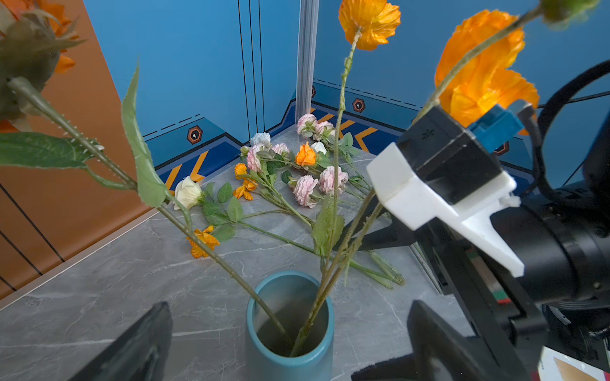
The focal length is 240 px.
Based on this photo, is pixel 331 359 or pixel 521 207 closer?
pixel 521 207

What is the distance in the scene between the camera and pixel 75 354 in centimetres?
34.7

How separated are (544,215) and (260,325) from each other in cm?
21.9

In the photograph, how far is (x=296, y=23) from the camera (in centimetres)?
75.4

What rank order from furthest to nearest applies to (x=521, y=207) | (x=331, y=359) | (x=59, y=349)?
(x=59, y=349)
(x=331, y=359)
(x=521, y=207)

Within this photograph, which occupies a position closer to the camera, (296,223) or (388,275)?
(388,275)

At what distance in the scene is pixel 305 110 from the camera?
932mm

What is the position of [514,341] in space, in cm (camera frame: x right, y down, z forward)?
(10.1, 6.8, 12.9)

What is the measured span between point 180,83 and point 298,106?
48.8 cm

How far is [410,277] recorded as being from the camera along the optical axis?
48.4cm

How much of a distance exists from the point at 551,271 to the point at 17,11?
11.83 inches

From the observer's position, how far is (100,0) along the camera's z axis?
1.165 feet

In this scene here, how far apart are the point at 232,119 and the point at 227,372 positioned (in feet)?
1.835

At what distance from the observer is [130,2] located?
1.271 ft

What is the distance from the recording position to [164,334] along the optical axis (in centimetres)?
8.8

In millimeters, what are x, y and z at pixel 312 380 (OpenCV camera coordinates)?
(5, 137, 197)

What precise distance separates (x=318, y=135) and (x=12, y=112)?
2.399 ft

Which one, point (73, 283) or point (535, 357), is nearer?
point (535, 357)

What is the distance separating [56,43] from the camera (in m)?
0.114

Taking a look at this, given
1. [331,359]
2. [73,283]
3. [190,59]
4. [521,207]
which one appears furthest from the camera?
[190,59]

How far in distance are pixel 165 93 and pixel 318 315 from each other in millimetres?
519

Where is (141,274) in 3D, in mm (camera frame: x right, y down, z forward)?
(-304, 144, 441)

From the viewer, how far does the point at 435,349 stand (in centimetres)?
8.5
